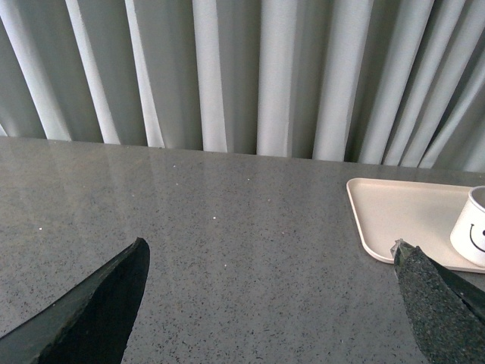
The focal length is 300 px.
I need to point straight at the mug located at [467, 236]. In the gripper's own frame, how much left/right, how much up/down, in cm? Right 30.7 cm, then down 20.1 cm
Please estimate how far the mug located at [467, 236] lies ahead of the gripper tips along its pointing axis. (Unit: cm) 25.0 cm
